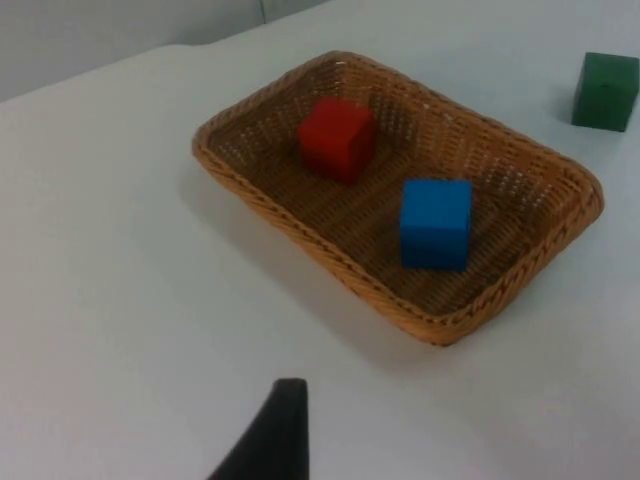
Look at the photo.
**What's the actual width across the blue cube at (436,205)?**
About 49mm

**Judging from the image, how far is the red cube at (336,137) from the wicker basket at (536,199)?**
About 171mm

